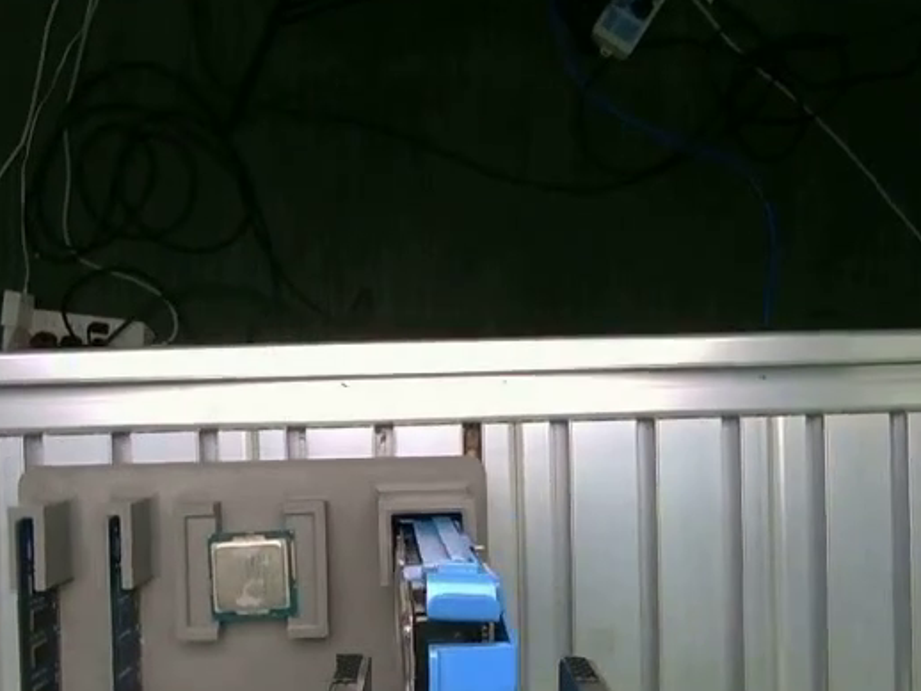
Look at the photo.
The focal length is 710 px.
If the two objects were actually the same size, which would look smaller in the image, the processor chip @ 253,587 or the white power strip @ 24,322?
The white power strip
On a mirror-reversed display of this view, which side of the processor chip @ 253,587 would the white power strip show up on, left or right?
Right
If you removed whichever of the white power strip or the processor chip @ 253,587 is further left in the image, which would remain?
The processor chip
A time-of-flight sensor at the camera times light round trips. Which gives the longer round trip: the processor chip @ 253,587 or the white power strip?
The white power strip
